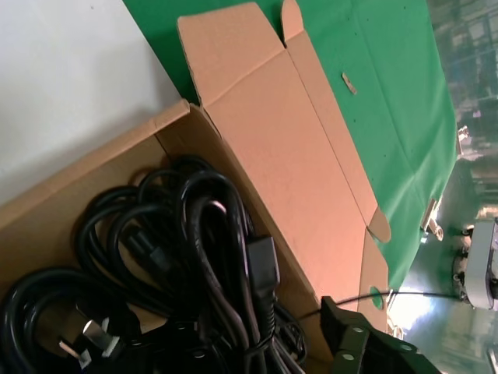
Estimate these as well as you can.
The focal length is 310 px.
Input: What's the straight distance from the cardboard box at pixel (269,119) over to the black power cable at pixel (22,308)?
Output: Around 18.3cm
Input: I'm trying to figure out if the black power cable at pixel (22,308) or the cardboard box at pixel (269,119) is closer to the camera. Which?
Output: The black power cable
